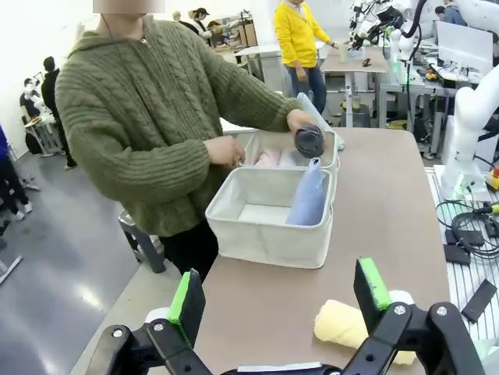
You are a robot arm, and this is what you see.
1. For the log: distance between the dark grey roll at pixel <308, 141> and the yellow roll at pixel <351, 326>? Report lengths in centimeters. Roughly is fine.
55 centimeters
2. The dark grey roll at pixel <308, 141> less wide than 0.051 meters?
no
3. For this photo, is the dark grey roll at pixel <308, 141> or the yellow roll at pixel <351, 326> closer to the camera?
the yellow roll
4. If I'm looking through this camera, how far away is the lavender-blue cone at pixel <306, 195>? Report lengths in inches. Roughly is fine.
26 inches
